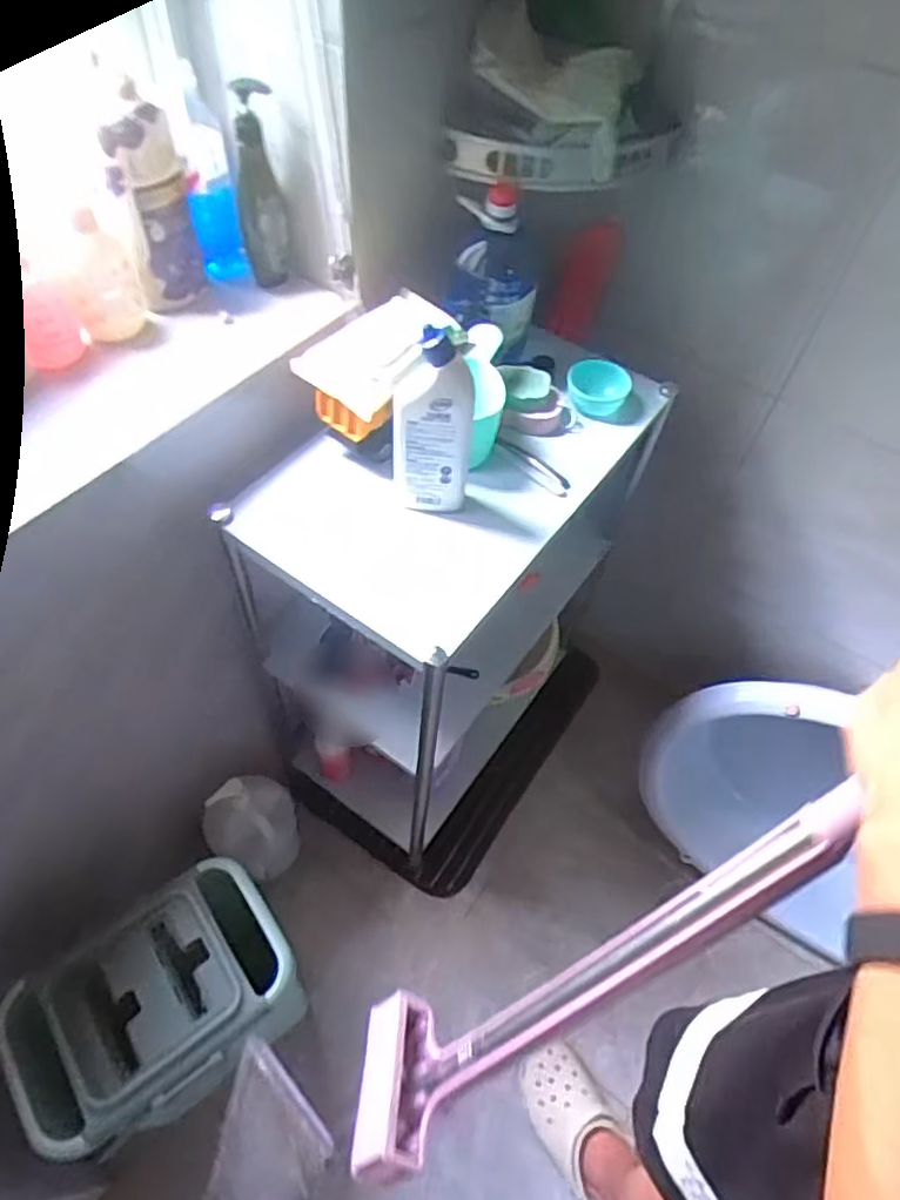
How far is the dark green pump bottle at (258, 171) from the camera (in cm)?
89.4
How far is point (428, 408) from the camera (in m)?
0.784
